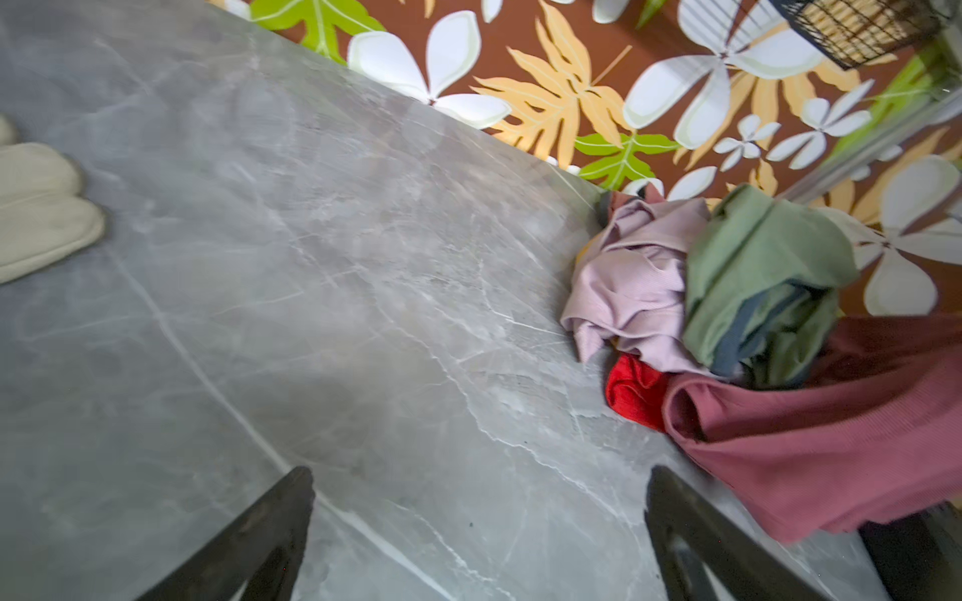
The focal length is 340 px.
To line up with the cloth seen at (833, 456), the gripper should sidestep right.
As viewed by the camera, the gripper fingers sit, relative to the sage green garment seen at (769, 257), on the left.
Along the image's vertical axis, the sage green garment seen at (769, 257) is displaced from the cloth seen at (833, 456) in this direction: up.
